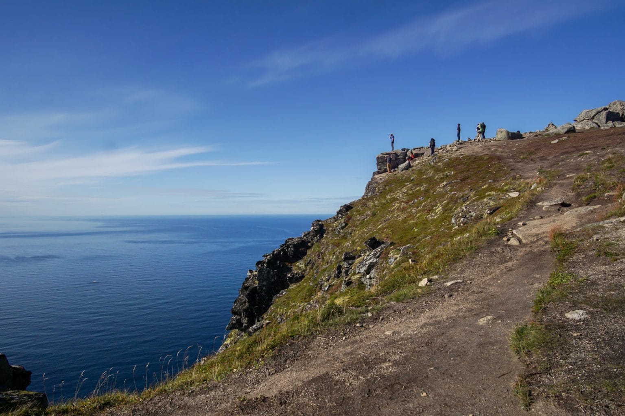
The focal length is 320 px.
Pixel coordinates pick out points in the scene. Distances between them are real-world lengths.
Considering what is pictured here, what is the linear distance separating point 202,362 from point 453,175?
45257 mm

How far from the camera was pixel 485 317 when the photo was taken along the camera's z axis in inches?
443

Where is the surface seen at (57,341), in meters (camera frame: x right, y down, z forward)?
(-60.10, 31.61, 76.31)

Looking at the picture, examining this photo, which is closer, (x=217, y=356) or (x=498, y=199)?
(x=217, y=356)

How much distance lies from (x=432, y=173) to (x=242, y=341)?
48929 mm

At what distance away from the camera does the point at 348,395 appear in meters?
8.21

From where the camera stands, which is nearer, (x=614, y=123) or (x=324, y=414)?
(x=324, y=414)

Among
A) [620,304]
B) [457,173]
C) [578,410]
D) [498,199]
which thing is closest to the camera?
[578,410]

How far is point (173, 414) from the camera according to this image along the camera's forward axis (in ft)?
28.6

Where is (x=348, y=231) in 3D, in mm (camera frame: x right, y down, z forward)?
(6114, 3997, 54344)

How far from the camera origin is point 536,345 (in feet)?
28.0

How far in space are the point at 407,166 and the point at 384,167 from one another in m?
9.87

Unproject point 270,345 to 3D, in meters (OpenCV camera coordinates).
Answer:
(-1.54, 5.08, 11.97)

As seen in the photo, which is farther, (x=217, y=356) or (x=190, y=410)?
(x=217, y=356)

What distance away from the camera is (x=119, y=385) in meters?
54.4

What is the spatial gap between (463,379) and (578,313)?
457 centimetres

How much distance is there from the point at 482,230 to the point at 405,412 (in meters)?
16.3

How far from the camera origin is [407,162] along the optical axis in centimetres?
6738

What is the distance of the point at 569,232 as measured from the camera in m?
16.2

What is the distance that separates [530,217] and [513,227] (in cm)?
207

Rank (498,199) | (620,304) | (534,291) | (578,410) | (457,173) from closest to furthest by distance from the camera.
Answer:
(578,410) < (620,304) < (534,291) < (498,199) < (457,173)

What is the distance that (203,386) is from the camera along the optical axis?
32.6 feet

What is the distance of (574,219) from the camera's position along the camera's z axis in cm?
1805
